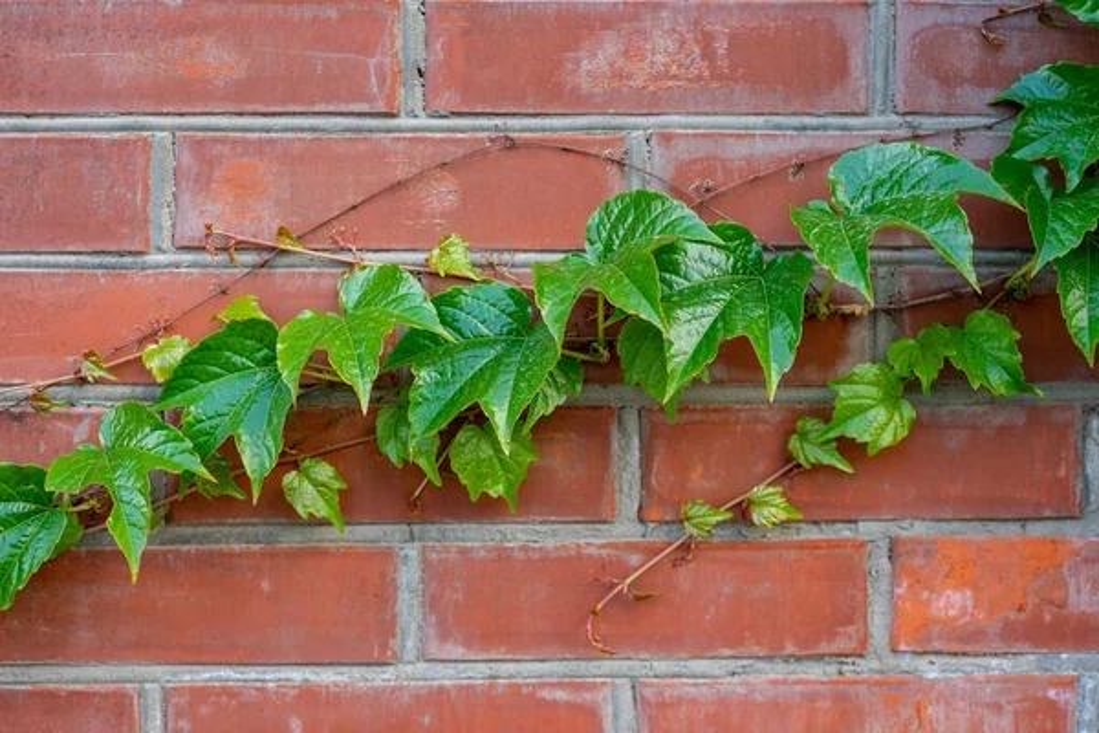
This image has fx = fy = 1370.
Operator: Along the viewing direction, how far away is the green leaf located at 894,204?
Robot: 70.2 centimetres
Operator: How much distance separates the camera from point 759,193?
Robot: 75.6 centimetres
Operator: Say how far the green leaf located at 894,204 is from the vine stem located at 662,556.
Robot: 22.6 centimetres
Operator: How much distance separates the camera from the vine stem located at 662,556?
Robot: 75.5 centimetres
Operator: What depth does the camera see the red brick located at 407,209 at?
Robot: 75.2 centimetres
